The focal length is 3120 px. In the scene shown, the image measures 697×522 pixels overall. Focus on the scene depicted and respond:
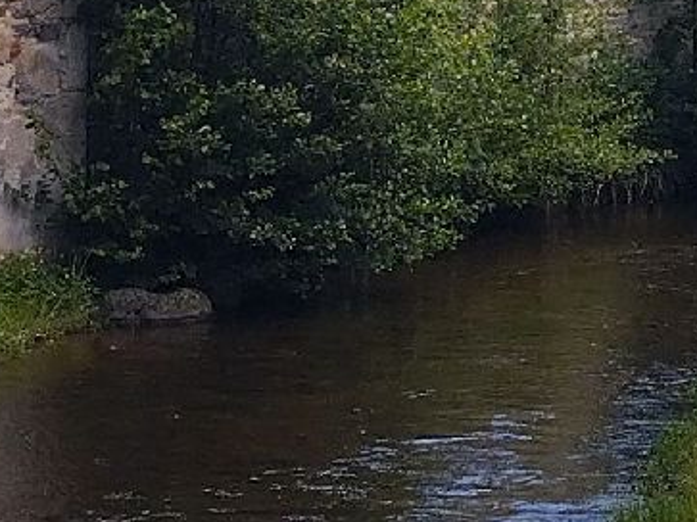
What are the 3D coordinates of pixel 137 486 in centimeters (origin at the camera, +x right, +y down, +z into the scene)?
(-75, 80, 1111)

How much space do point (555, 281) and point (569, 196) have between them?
10.7 ft

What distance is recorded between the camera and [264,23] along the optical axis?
1542 centimetres

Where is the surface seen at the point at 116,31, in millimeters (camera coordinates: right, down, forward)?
(-1163, -1151, 15682)

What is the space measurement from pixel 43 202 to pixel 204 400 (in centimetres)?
287

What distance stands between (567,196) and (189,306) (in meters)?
5.31

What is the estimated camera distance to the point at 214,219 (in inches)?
615

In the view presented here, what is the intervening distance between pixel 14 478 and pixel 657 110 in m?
11.2

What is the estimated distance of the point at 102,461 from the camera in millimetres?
11618

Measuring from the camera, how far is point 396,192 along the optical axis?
16.1m

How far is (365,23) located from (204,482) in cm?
487

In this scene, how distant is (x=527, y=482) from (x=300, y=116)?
449cm

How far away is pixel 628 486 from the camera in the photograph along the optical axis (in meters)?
11.1

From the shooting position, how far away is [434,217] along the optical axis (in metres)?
16.6

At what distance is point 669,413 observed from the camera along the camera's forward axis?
42.2 ft

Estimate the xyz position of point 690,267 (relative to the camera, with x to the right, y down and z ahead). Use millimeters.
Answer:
(1981, 39, 18027)

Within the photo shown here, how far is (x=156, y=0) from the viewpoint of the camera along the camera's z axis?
15573 millimetres

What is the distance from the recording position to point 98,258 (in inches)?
621
